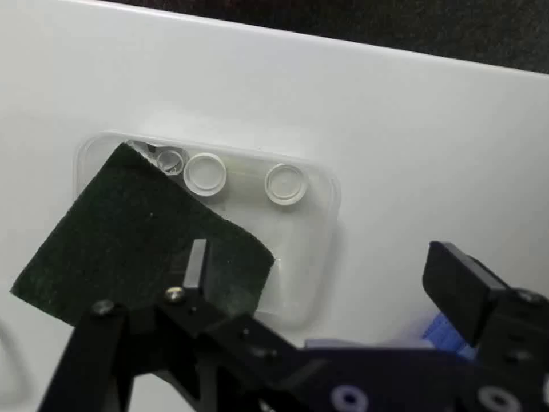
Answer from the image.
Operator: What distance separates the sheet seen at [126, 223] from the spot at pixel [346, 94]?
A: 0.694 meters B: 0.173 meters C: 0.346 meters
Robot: B
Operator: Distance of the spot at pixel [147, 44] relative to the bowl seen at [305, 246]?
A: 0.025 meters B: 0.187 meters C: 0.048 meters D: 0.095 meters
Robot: B
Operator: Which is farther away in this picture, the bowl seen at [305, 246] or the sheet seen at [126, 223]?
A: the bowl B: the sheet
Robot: A
